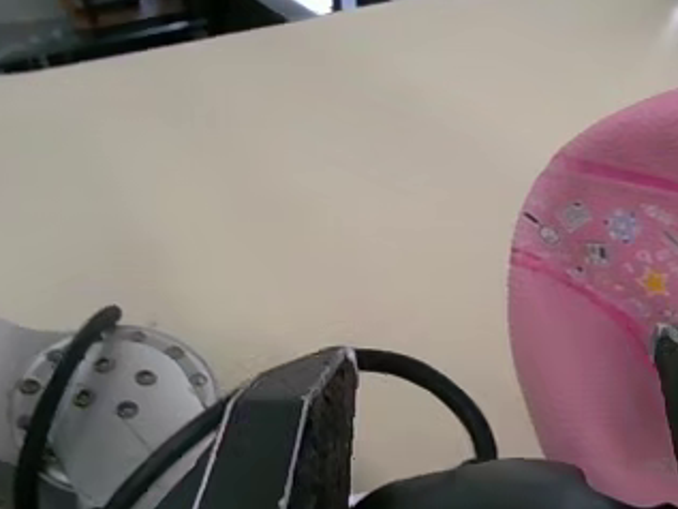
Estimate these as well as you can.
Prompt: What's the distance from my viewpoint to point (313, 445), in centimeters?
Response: ~7.5 centimeters.

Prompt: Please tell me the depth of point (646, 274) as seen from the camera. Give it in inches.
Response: ~9.4 inches.

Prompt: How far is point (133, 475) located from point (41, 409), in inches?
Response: ~1.5 inches.

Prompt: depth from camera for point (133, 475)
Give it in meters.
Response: ~0.204 meters.

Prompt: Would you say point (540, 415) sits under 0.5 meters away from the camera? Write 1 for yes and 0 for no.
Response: 1

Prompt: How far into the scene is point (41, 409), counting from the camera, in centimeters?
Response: ~22.5 centimeters.

